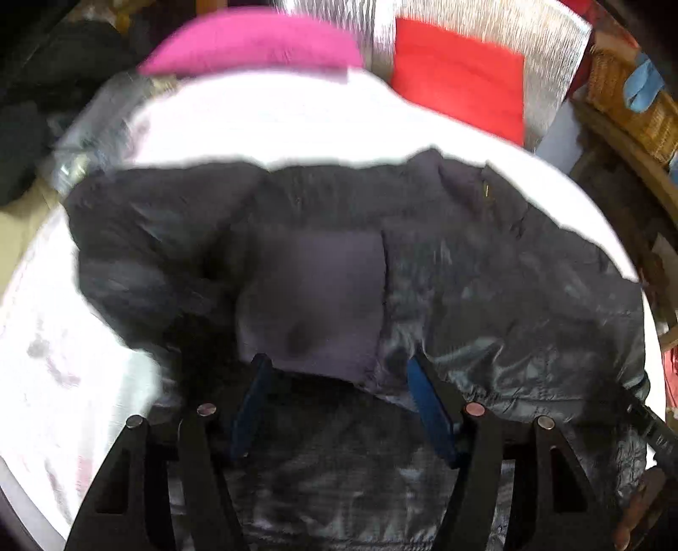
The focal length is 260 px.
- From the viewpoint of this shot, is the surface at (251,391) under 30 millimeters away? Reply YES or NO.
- NO
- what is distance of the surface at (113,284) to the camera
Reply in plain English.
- Roughly 93 millimeters from the viewpoint.
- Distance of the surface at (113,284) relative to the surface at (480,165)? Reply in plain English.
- About 413 millimeters.
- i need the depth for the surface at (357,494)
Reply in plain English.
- Its depth is about 101 millimeters.
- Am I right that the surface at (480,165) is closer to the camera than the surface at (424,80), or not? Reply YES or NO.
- YES
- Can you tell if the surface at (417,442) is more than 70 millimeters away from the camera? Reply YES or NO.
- YES
